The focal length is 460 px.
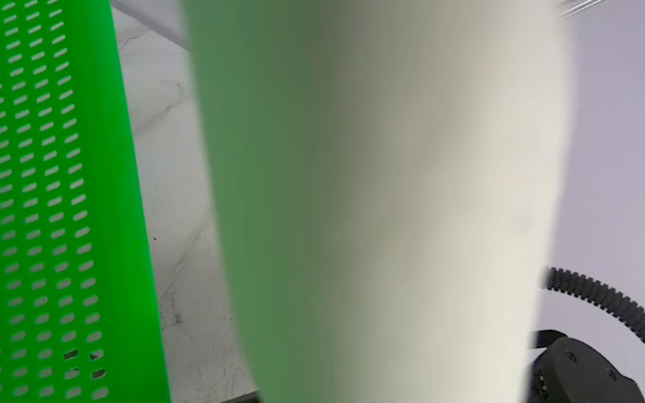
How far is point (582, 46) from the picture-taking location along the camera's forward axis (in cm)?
76.5

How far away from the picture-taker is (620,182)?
2.376 ft

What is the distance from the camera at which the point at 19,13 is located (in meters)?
0.265

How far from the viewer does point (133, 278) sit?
205 millimetres

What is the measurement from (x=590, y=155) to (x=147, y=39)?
67.4 centimetres

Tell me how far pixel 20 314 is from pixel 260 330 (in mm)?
188

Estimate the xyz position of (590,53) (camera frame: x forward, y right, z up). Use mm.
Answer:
(759, 453, 232)

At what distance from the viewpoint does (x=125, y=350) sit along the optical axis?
0.194m

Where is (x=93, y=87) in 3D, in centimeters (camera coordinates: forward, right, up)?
(24.0, -10.4, 4.7)

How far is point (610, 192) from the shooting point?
72.9 centimetres

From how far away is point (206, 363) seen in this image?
0.370 meters

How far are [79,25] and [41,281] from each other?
4.60 inches

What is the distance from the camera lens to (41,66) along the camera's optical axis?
0.252 meters

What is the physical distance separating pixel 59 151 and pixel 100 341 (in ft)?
0.284

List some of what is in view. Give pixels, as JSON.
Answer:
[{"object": "roll", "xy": [380, 222]}]
